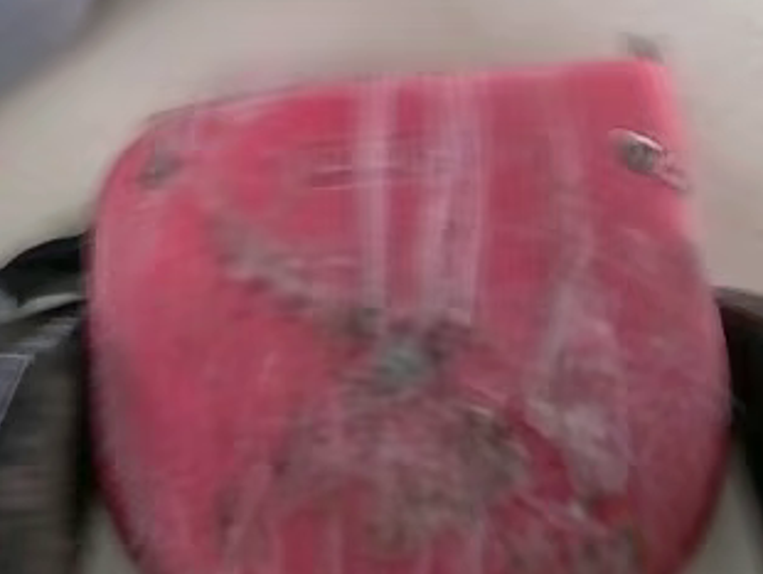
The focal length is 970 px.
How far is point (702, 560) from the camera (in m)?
0.088
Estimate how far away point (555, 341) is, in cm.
8.2
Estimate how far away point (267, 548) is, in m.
0.078
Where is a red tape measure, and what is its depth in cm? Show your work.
Position in the image: (409, 365)
Edge pixels: (93, 412), (724, 360)
Span in the image = sqrt((724 - 93)^2 + (412 - 360)^2) = 633 px
True span ≈ 5.6 cm
Depth = focal length * true span / span in the image = 970 * 5.6 / 633 = 8.6 cm
